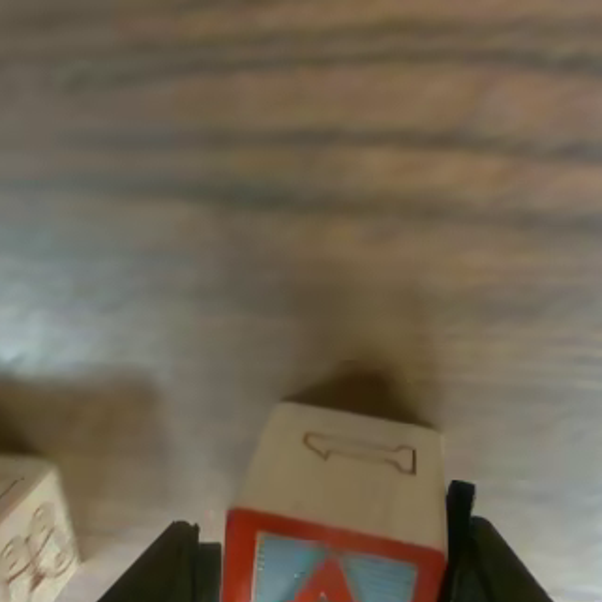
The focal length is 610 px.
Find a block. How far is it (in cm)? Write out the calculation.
Location: (338, 527)
Opposite edges: (228, 525), (445, 565)
Apparent size = sqrt((445 - 228)^2 + (565 - 525)^2) = 221 px
Actual size ≈ 2.9 cm
Depth = focal length * actual size / apparent size = 610 * 2.9 / 221 = 8.0 cm
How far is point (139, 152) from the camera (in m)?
0.10
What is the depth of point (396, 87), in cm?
8.6
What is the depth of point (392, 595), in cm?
8.1
